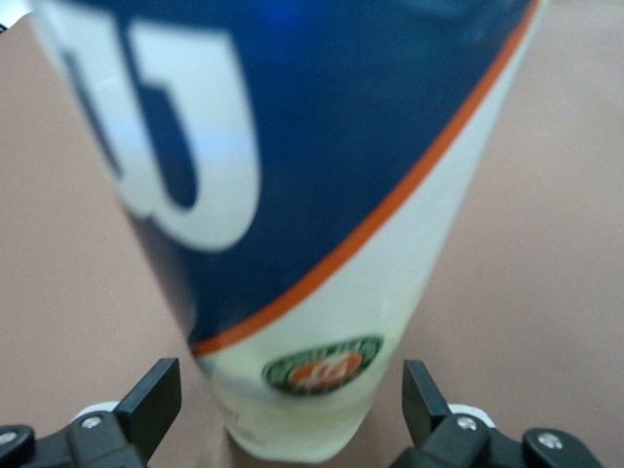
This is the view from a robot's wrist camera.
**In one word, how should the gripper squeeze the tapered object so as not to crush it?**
Gently

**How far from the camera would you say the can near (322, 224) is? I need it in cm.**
7.8 cm

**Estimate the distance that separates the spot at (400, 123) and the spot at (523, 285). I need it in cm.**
21.5 cm

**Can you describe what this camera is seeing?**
A tapered, cup-like object printed in dark blue and white with an orange stripe stands close to the camera against a plain pinkish-tan surface. It has large white lettering and a small green and orange oval logo near its base. Two black gripper fingers reach in from the bottom corners.

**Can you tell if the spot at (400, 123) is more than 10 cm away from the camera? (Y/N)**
N

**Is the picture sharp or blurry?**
It is rather blurry, especially on the large printed lettering.

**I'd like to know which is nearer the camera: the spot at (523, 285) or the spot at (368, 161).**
The spot at (368, 161)

